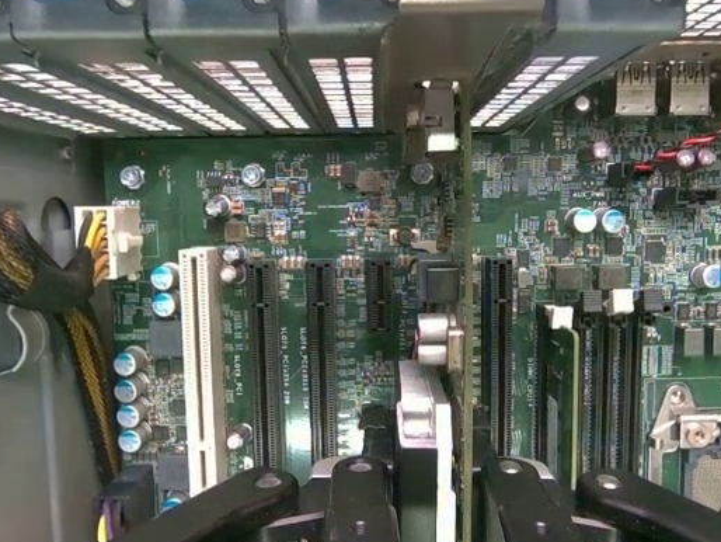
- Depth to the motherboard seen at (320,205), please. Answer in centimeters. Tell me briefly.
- 19.3 centimeters, roughly.
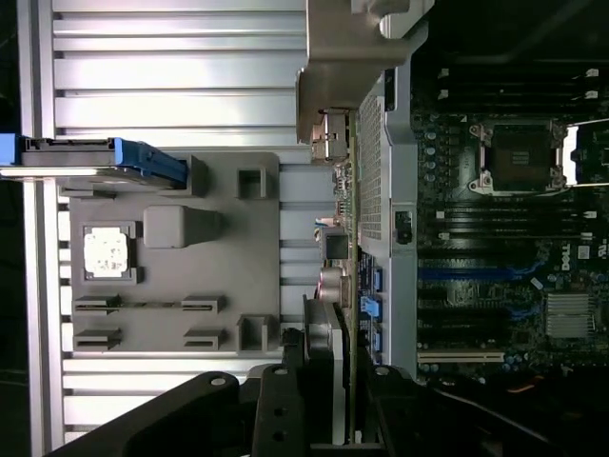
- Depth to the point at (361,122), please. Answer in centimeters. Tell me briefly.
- 33.7 centimeters, roughly.
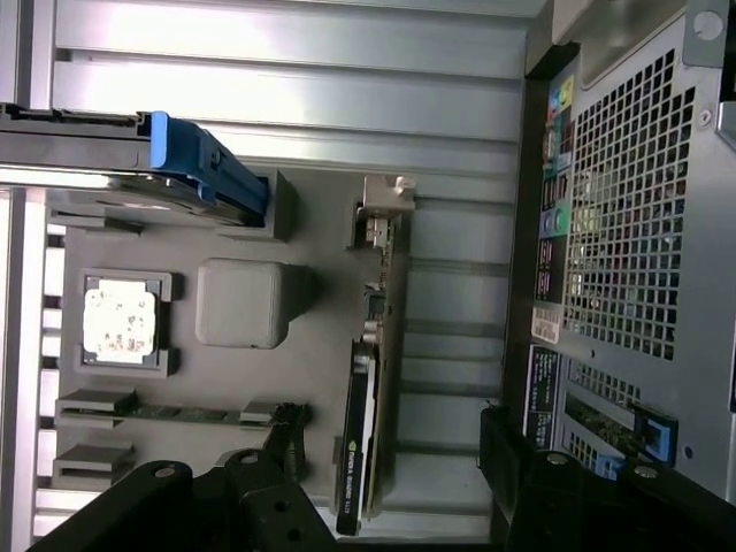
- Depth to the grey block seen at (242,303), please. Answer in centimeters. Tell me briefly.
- 14.6 centimeters, roughly.
